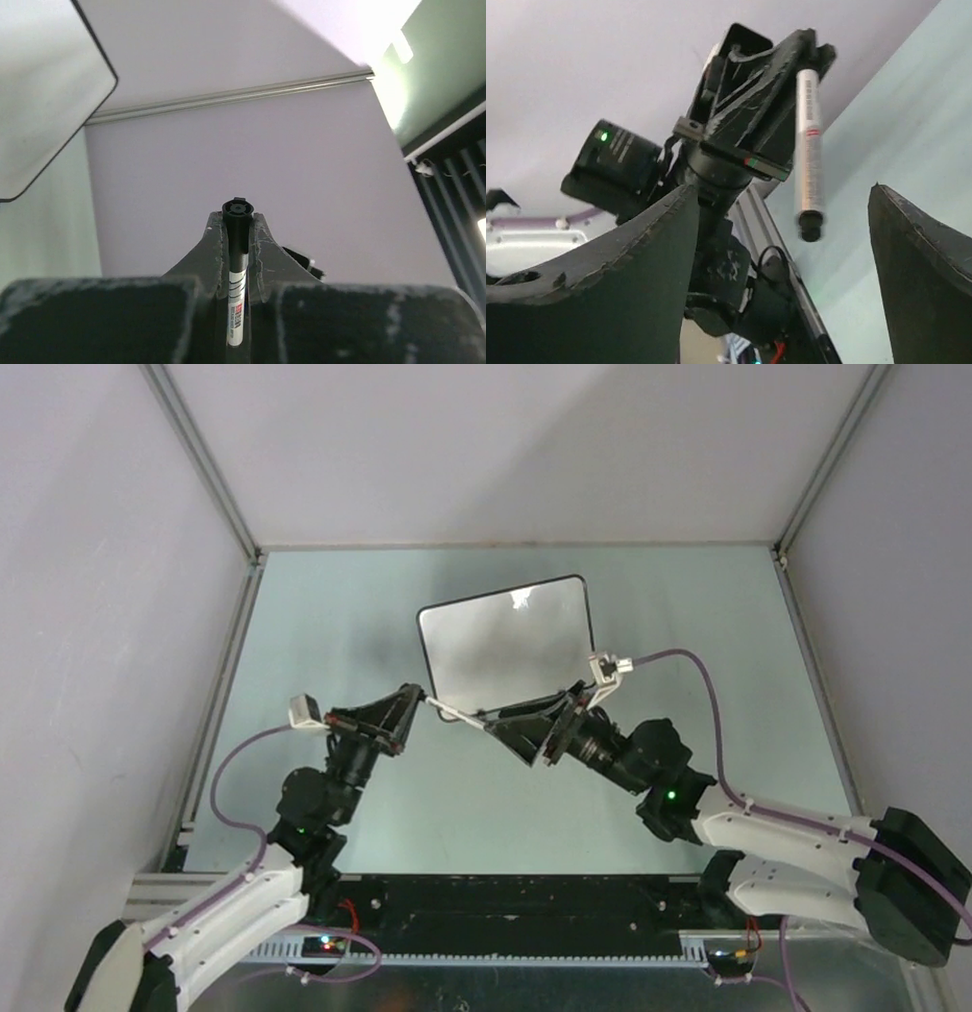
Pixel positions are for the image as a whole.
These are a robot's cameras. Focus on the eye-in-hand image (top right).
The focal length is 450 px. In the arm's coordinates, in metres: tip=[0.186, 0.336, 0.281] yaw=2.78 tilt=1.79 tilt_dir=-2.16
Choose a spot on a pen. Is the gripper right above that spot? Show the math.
Pen: pixel (809, 152)
Where the gripper would land: (820, 224)
Offset right in the picture ≈ 0.004 m
Offset up in the picture ≈ 0.035 m
Picture right, in the arm's axes = (cos(yaw), sin(yaw)) = (cos(2.78), sin(2.78)) = (-0.935, 0.354)
Picture up, in the arm's axes = (-sin(yaw), cos(yaw)) = (-0.354, -0.935)
Move = offset right × picture right + offset up × picture up = 0.004 × (-0.935, 0.354) + 0.035 × (-0.354, -0.935) = (-0.016, -0.031) m
New position = tip + move = (0.186, 0.336) + (-0.016, -0.031) = (0.170, 0.305) m
Distance to move = √((-0.016)² + (-0.031)²) = 0.035 m
Lined up (within 0.02 m)? 0.035 ≥ 0.02, so no
